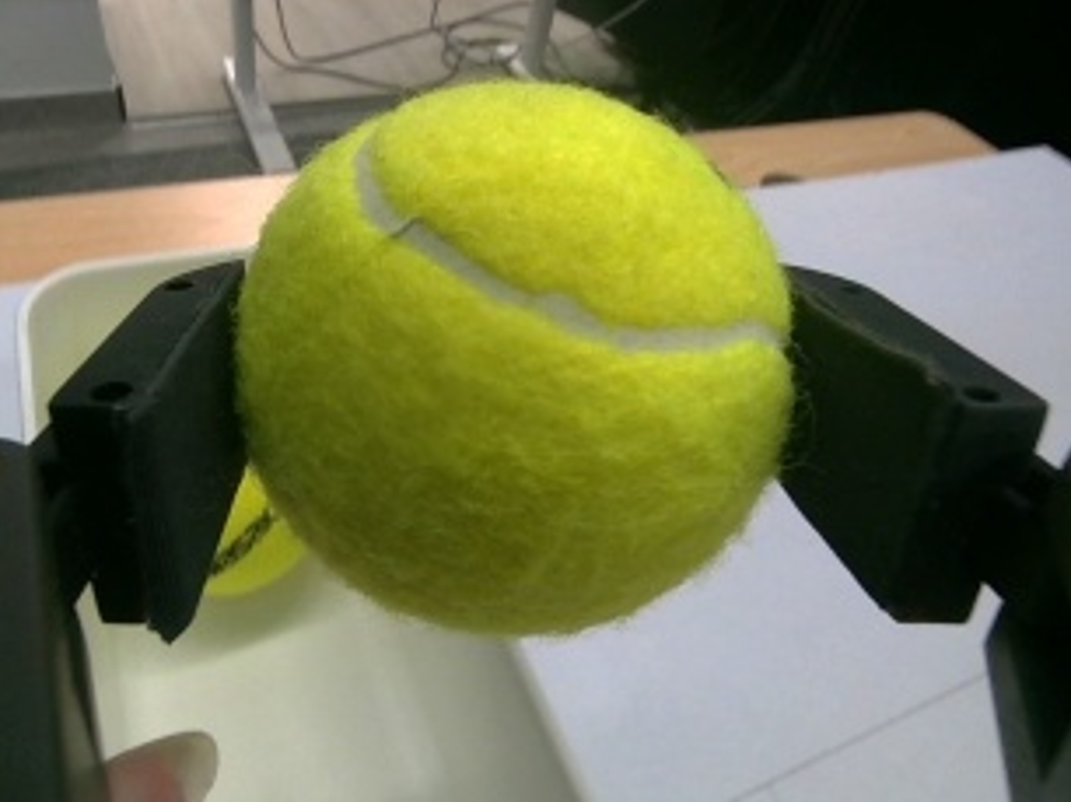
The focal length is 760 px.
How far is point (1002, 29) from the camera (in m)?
1.204
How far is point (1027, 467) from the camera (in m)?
0.076
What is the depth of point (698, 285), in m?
0.079
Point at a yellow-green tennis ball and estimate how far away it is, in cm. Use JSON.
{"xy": [512, 302], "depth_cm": 7.5}
